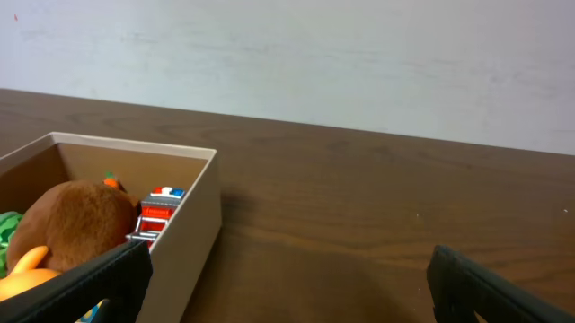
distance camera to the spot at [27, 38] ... 615 mm.
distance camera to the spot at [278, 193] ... 403 mm.
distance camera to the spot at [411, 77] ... 525 mm.
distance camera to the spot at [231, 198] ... 387 mm.
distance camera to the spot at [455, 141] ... 572 mm.
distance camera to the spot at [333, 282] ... 285 mm.
